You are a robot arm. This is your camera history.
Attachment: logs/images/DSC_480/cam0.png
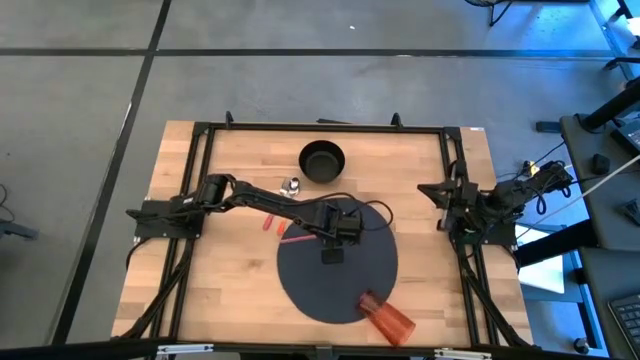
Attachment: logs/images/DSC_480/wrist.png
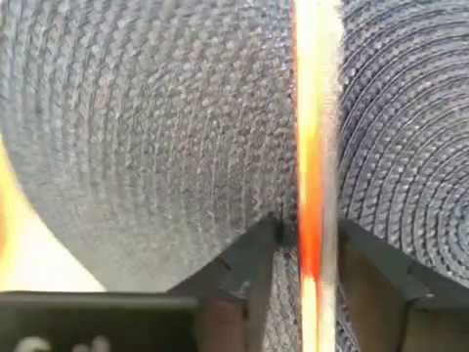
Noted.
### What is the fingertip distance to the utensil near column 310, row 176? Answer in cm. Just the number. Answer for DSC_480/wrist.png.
2.3

